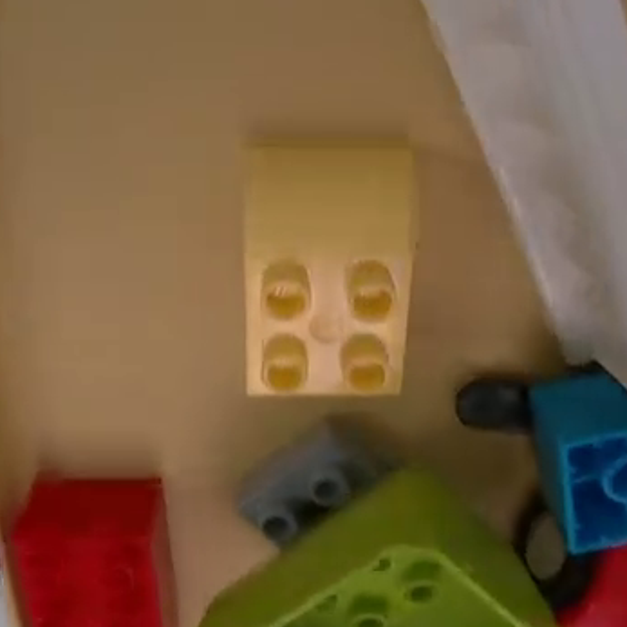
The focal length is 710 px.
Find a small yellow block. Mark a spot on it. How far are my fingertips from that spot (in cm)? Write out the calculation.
Where the fingertips would meet: pixel (311, 544), depth ~ 9.5 cm
Small yellow block: pixel (331, 210), depth ~ 13.4 cm
Ahead = object depth - fingertip depth = 13.4 - 9.5 = 3.9 cm
Right of the fingertips ~ 0.4 cm
Down from the fingertips ~ -4.9 cm
Distance = sqrt(ahead**2 + right**2 + down**2) = sqrt(3.9**2 + 0.4**2 + (-4.9)**2) = 6.3 cm
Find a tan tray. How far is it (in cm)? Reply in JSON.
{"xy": [109, 24], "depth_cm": 13.3}
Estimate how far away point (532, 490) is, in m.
0.186
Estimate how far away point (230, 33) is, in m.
0.135
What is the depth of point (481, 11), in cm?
12.4
